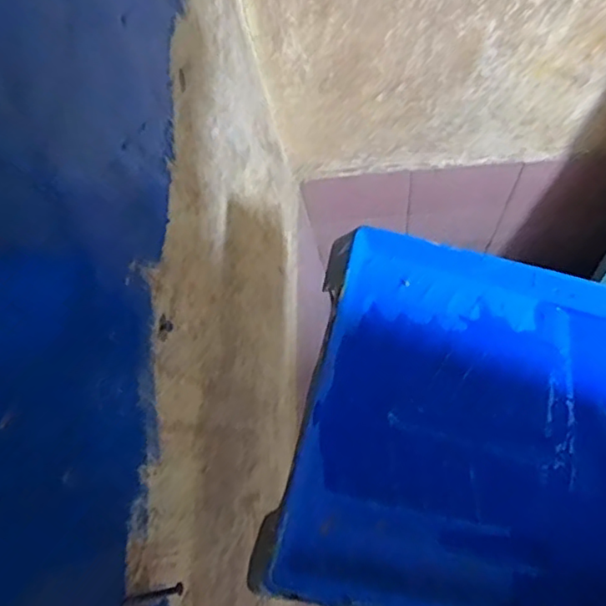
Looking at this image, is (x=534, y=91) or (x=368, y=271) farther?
(x=534, y=91)

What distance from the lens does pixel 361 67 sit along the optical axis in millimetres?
776

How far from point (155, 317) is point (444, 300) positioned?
252 mm

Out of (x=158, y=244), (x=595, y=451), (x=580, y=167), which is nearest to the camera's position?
(x=158, y=244)

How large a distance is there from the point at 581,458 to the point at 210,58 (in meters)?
0.483

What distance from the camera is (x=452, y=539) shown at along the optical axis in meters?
0.470

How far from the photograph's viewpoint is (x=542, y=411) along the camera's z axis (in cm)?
50.8

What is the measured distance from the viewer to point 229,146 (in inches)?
23.91

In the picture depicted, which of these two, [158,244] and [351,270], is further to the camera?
[351,270]

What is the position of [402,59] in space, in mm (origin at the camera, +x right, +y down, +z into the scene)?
(130, -318, 765)

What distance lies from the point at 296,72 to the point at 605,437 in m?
0.575

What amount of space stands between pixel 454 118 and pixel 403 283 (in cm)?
47.9

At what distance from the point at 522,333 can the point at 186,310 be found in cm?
29.1

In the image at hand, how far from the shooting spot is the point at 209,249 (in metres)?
0.524

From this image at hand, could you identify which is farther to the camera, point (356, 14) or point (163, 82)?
point (356, 14)

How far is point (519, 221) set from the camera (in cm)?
121.0

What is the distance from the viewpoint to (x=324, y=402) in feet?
1.609

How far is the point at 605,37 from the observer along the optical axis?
72.4 centimetres

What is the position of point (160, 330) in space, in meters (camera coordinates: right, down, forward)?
(-0.093, 0.018, 0.409)

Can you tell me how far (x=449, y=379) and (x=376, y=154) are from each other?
56.7cm

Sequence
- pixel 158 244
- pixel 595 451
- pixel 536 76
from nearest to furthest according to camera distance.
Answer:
pixel 158 244
pixel 595 451
pixel 536 76

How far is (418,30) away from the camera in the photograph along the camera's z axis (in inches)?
28.23

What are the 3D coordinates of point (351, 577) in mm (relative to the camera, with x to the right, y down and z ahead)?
(36, 199, 439)
